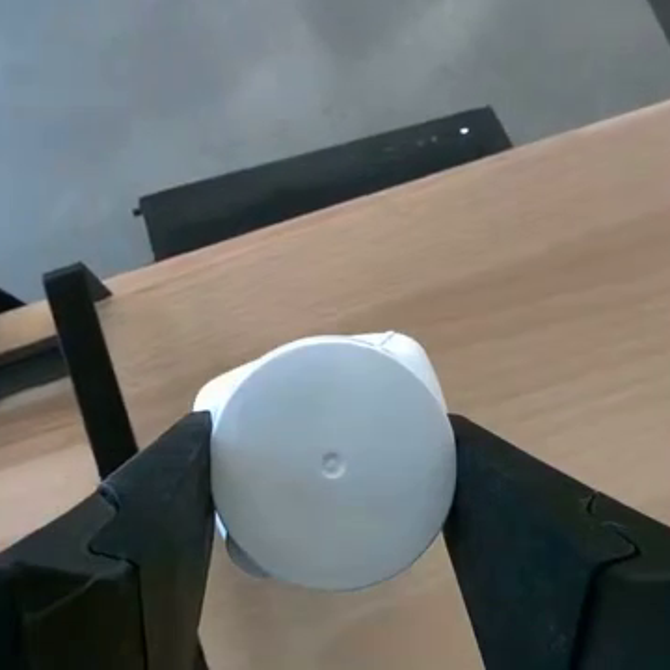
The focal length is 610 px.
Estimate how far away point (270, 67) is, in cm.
126.1
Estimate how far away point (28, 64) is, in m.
1.276
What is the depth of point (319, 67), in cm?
125.9
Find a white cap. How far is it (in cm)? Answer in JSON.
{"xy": [334, 440], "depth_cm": 9.7}
